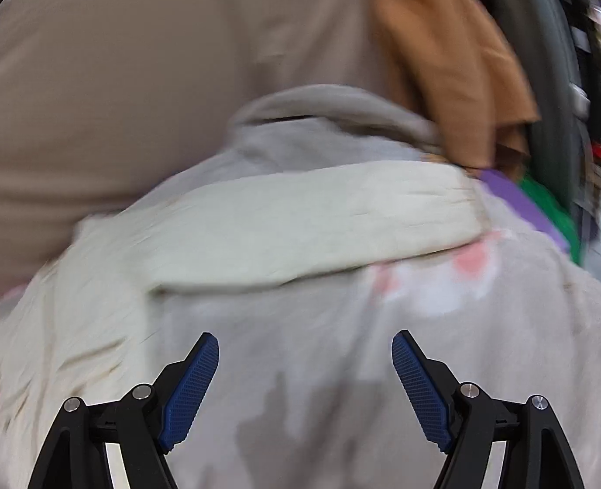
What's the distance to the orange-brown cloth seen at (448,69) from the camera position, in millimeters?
331 mm
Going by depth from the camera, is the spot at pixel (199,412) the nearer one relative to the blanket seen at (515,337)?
nope
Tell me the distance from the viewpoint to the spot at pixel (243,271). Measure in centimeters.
29.4 cm
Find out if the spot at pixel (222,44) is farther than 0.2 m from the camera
yep
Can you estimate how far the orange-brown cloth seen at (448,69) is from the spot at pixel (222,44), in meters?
0.417 m
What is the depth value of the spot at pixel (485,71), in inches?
12.9 in
